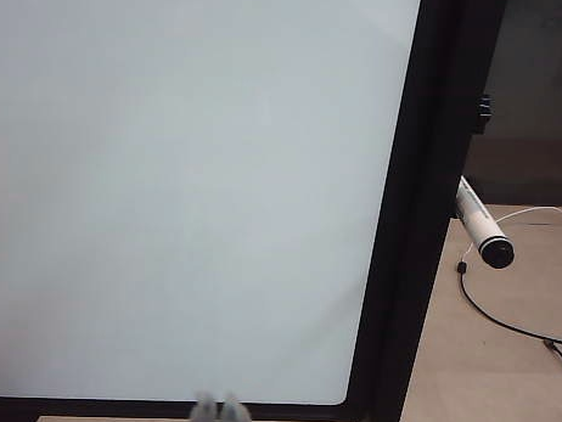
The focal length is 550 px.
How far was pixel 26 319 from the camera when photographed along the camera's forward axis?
36.0cm

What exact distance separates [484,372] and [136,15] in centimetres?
135.8

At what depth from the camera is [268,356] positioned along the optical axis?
38.1 cm

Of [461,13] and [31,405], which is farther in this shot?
[31,405]

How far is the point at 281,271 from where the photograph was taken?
34.9 centimetres

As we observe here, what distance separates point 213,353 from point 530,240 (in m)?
1.890

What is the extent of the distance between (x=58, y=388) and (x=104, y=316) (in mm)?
74

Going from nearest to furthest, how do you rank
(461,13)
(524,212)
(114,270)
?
(461,13) → (114,270) → (524,212)

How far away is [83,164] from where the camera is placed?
12.20 inches

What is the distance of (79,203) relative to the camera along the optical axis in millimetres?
321

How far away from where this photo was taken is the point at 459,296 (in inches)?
65.69

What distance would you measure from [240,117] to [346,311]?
14.8 centimetres

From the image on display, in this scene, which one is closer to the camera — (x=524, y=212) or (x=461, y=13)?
(x=461, y=13)

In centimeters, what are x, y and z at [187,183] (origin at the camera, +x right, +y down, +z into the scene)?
(-5.4, -1.6, 31.7)

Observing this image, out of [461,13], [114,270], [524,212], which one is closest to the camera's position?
[461,13]

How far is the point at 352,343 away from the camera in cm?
37.6

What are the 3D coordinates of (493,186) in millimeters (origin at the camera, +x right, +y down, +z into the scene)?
(836, -96, 2205)

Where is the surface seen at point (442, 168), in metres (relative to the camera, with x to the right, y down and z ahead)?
(0.087, -0.023, 0.299)

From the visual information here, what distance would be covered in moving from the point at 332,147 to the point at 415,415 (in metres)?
1.100

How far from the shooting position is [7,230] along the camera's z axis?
32.8 cm

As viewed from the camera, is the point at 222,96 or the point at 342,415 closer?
the point at 222,96

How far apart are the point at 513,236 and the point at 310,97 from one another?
193.2 cm

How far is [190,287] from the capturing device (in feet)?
1.158
